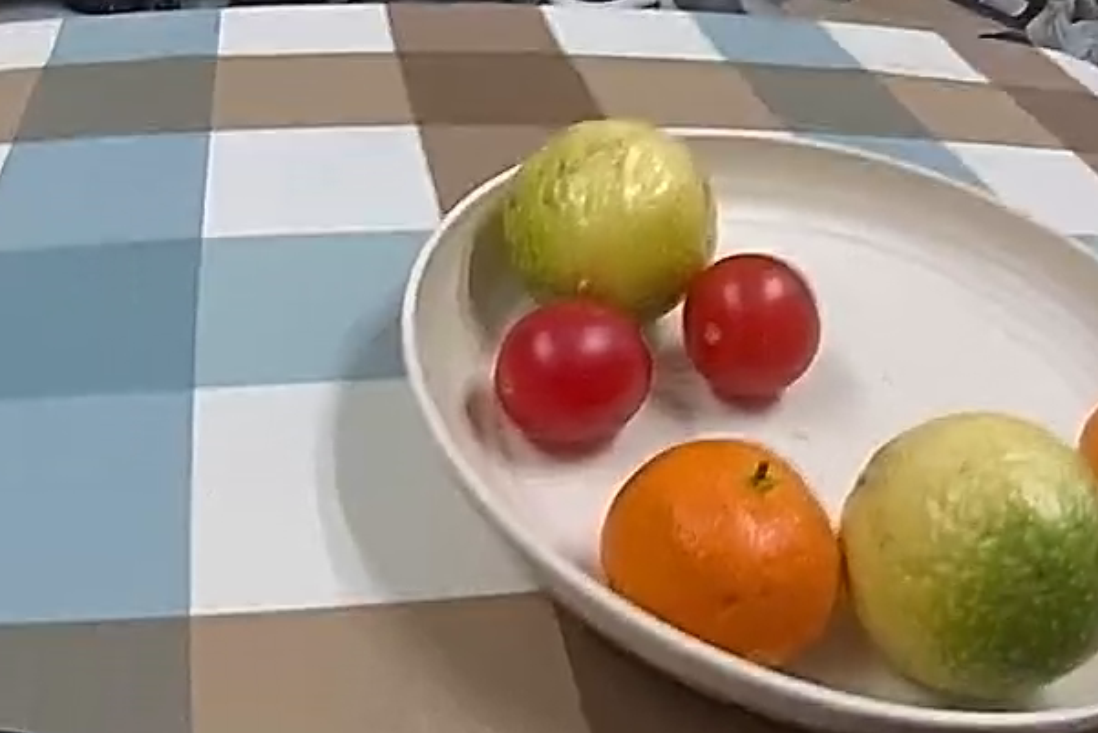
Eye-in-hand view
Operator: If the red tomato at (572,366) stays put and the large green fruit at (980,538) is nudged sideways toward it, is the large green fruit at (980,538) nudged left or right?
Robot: left
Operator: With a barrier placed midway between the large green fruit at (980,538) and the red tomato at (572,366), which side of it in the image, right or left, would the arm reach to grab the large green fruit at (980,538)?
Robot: right
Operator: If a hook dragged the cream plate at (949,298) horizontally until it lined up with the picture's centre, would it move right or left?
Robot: left
